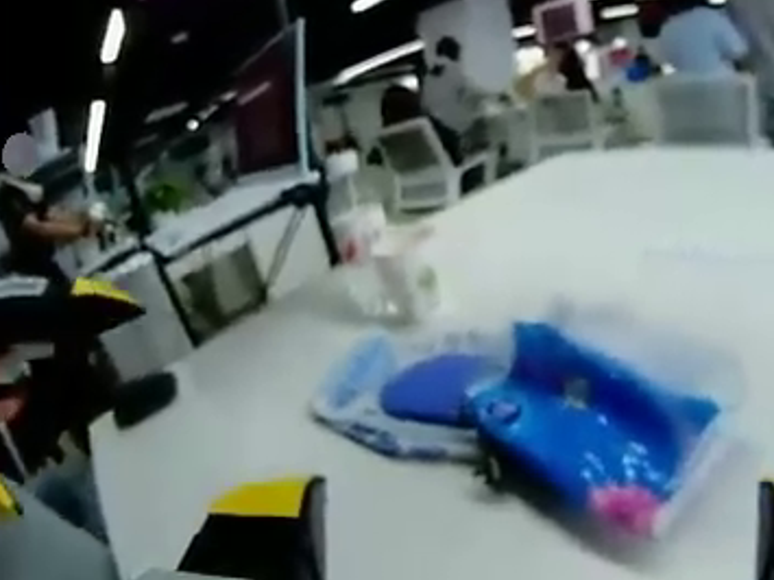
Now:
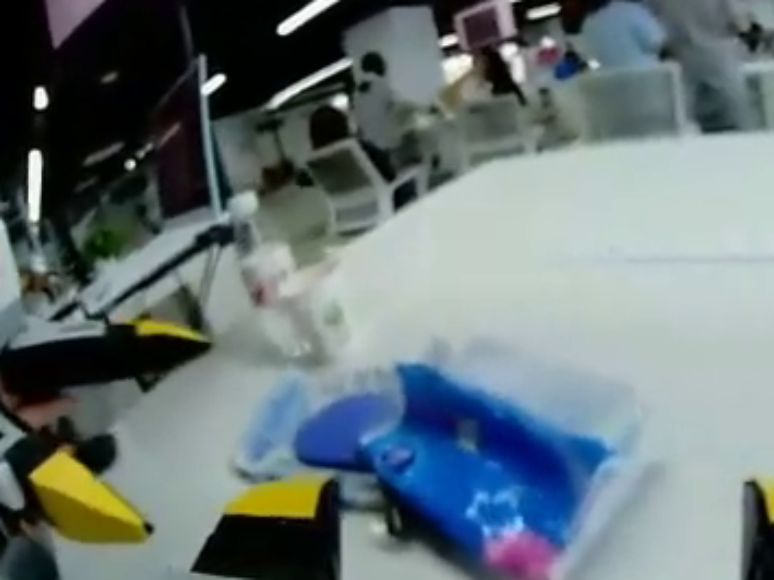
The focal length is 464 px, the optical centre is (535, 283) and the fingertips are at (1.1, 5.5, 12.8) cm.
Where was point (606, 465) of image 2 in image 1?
[714, 423]
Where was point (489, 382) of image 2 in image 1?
[604, 345]
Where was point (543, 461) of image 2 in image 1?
[650, 419]
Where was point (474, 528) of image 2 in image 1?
[579, 478]
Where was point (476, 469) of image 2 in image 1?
[584, 424]
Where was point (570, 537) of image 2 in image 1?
[674, 489]
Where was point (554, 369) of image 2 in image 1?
[662, 338]
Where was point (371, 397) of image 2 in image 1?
[466, 358]
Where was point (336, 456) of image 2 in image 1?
[429, 410]
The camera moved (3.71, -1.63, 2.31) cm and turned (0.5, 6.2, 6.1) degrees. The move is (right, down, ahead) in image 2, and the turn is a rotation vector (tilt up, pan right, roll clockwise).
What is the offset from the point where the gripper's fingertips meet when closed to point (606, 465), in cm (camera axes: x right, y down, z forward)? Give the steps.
Same point in image 1: (714, 423)
Lens distortion: too large to triangulate
Depth: about 17.4 cm
Right of the camera: about 2.9 cm
Down from the camera: about 7.3 cm
Offset = (right, down, depth) - fingertips = (2.9, 7.3, 17.4) - (1.1, 5.5, 12.8) = (1.8, 1.8, 4.6) cm
If I closed now, would that point be between the fingertips? no
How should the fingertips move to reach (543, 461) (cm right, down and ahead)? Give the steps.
Same point in image 1: (650, 419)
Lens distortion: too large to triangulate
Depth: about 19.7 cm
Right of the camera: about 0.4 cm
Down from the camera: about 8.0 cm
Offset = (right, down, depth) - fingertips = (0.4, 8.0, 19.7) - (1.1, 5.5, 12.8) = (-0.7, 2.5, 6.9) cm
If I closed now, would that point be between the fingertips? no
